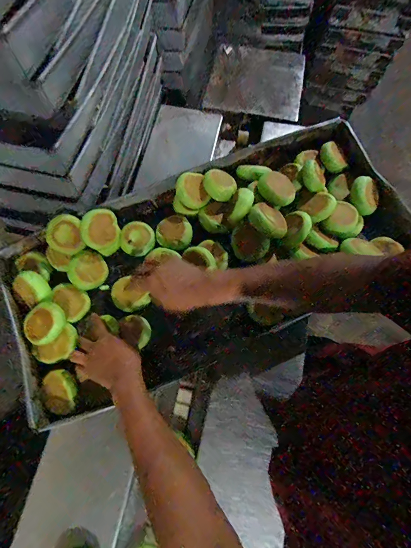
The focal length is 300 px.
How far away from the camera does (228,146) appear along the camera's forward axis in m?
0.787

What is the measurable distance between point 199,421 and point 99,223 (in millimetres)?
427

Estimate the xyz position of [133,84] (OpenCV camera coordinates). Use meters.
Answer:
(-0.174, -0.458, 0.726)

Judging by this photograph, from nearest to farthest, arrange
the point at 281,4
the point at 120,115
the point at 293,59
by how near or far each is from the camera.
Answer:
the point at 120,115 → the point at 293,59 → the point at 281,4

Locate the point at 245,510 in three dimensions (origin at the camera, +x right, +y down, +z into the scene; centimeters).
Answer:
(6.8, 40.0, 50.8)

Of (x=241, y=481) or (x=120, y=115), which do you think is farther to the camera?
(x=120, y=115)

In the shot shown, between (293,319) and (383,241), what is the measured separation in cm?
26.7

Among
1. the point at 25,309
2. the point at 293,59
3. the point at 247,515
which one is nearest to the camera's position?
the point at 247,515

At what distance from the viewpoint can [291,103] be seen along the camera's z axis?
2.546 feet

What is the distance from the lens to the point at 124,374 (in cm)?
46.9

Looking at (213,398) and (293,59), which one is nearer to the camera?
(213,398)

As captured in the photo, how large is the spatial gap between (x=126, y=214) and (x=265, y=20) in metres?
1.119

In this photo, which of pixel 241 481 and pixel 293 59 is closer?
pixel 241 481

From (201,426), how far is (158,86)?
34.72 inches

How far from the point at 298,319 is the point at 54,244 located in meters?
0.492

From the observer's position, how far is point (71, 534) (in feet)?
1.606

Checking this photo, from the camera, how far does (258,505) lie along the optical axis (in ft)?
1.674

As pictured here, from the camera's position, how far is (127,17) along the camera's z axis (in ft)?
2.056

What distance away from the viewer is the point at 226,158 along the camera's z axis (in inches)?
29.43

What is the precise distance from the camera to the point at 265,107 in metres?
0.803

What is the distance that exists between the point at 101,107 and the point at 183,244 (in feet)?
1.061

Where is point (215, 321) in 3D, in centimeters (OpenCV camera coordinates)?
(1.9, 9.3, 58.7)

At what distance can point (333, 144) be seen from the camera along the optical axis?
674mm
